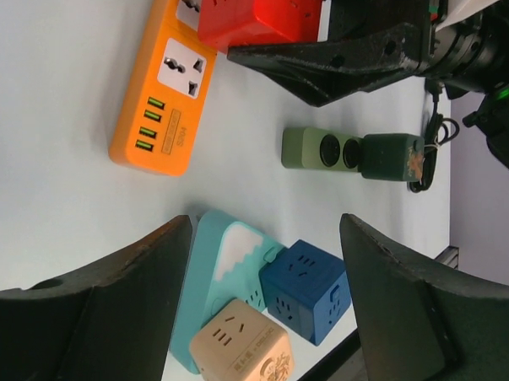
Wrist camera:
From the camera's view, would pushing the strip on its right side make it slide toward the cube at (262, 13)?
no
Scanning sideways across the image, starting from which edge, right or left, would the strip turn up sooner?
left
